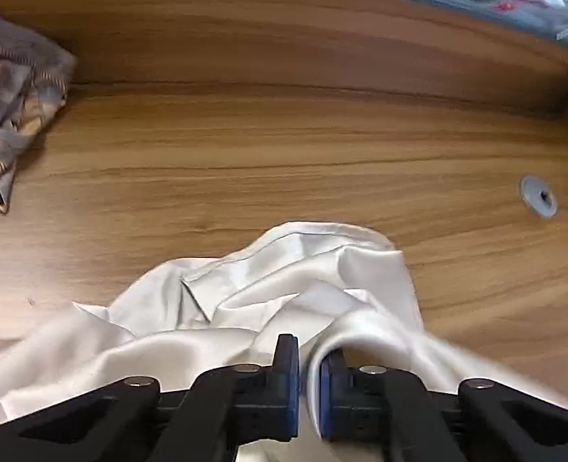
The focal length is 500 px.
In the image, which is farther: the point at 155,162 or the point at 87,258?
the point at 155,162

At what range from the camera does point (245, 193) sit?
16.49 inches

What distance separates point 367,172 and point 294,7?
0.573 ft

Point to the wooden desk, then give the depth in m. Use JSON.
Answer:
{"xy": [322, 154], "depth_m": 0.471}

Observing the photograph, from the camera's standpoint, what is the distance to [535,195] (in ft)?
1.83

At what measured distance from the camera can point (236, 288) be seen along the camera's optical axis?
1.145 feet

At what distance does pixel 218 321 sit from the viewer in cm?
32.1

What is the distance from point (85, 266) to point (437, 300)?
0.30 metres

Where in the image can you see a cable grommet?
[539,195]

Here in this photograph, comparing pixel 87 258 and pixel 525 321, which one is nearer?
pixel 87 258

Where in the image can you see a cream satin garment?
(296, 287)

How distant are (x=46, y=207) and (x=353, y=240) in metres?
0.25

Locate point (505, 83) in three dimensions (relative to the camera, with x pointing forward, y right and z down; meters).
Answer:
(0.597, 0.297, -0.199)

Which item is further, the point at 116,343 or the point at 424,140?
the point at 424,140

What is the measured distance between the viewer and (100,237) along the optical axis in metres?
0.35

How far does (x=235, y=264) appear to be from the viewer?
36.8 cm

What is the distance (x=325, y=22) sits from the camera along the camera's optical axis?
445 millimetres

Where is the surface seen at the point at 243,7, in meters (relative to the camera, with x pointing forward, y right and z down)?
(0.405, -0.037, -0.197)

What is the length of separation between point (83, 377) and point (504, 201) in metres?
0.47

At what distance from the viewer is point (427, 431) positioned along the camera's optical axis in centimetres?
7.5
